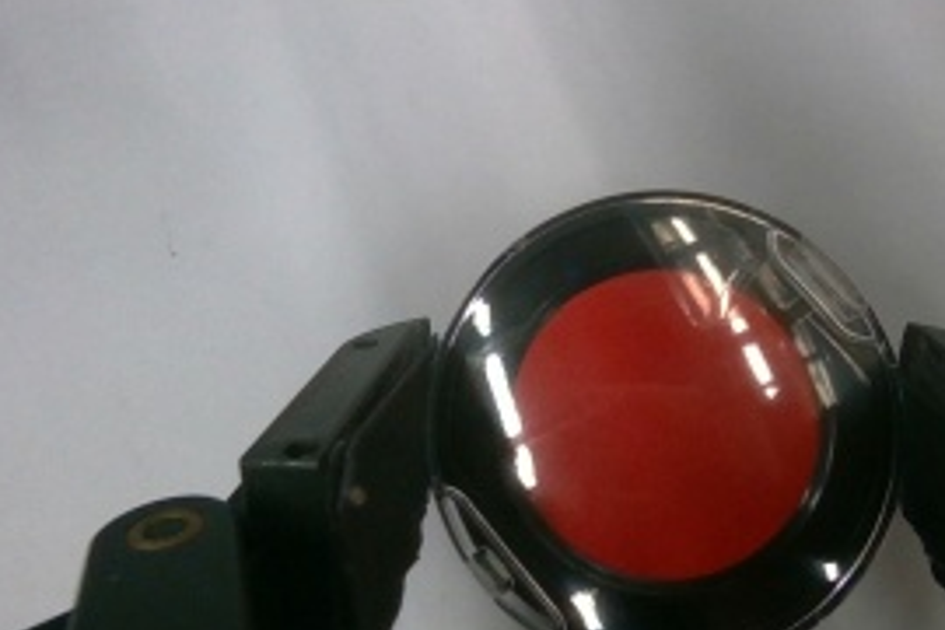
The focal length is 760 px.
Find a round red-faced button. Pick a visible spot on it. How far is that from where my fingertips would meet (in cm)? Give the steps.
Where the fingertips would meet: pixel (647, 379), depth: about 11.2 cm
Round red-faced button: pixel (666, 442), depth: about 8.2 cm
Forward = object depth - fingertip depth = 8.2 - 11.2 = -3.0 cm
Right of the fingertips: about 0.0 cm
Down from the fingertips: about 0.5 cm
Total distance = sqrt(forward^2 + right^2 + down^2) = sqrt((-3.0)^2 + 0.0^2 + 0.5^2) = 3.0 cm
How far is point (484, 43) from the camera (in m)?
0.143
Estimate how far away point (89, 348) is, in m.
0.131
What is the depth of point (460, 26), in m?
0.143
